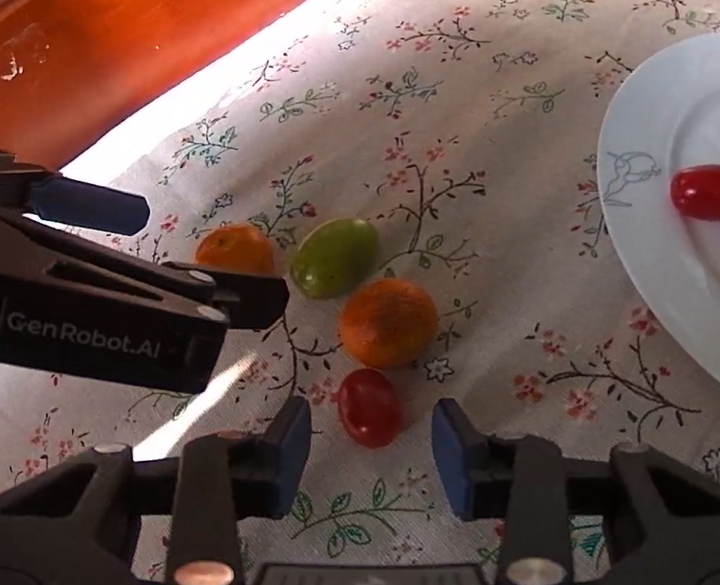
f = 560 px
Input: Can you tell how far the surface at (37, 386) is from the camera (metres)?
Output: Roughly 0.229 metres.
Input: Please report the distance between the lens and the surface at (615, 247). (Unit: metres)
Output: Roughly 0.173 metres.
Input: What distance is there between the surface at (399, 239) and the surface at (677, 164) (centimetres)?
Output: Roughly 11.5 centimetres.
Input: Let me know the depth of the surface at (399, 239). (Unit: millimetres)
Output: Roughly 220 millimetres.
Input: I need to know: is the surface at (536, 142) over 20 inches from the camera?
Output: Nope.
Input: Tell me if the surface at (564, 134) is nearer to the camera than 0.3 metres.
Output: Yep.
